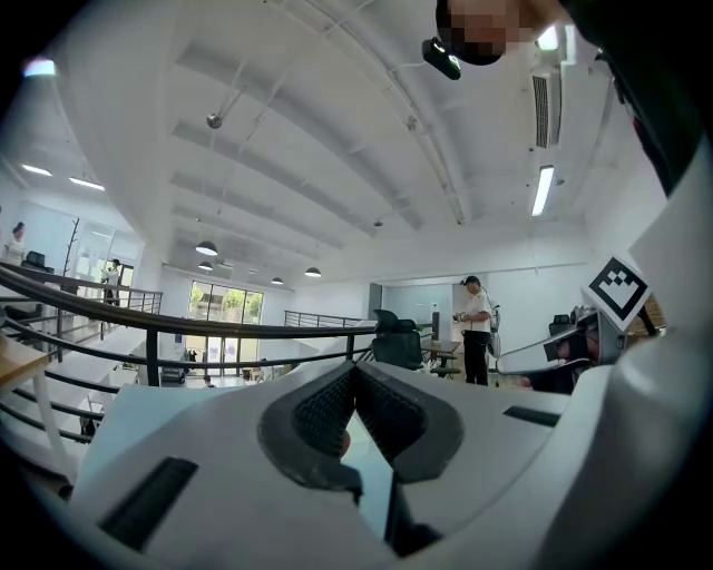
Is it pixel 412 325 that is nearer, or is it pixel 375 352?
pixel 375 352

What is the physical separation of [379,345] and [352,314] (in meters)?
4.525

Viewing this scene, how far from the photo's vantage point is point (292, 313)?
6797 millimetres

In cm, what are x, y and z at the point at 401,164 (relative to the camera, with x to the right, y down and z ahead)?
(85.8, -204.9, 255.7)

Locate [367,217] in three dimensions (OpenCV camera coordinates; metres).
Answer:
(0.395, -1.754, 4.529)

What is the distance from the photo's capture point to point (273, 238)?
5.536 meters

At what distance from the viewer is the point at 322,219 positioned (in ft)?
15.403

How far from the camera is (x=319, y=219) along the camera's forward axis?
4.706 m

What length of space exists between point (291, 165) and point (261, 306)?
18.782 ft

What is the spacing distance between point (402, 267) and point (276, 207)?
3.855m

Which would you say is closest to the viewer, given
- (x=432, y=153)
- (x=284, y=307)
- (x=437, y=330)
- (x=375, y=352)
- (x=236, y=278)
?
(x=375, y=352)

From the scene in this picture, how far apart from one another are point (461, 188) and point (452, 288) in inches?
140.09

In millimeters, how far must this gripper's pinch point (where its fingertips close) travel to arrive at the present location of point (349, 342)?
1464

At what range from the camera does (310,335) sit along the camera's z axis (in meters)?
1.170

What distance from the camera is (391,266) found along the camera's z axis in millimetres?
4880

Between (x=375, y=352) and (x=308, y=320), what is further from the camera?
(x=308, y=320)

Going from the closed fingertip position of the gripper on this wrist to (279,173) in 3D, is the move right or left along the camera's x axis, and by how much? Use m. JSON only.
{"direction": "left", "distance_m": 1.517}

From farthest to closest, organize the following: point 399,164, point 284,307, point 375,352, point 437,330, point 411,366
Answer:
1. point 284,307
2. point 437,330
3. point 399,164
4. point 411,366
5. point 375,352

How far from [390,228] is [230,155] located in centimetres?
438.3

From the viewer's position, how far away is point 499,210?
3.002 metres

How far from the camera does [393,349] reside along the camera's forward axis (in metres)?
1.252

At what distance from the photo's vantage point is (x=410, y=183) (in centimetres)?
299.5

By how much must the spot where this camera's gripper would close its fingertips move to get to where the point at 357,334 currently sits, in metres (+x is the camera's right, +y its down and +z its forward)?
(0.031, 0.465, 1.436)

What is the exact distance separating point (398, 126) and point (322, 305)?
19.621 feet

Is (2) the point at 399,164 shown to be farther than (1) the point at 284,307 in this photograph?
No

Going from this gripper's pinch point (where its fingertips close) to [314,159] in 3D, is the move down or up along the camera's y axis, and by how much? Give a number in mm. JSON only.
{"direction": "up", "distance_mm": 2275}

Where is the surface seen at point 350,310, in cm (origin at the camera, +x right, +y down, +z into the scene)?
(-9.0, 102.9, 567.5)
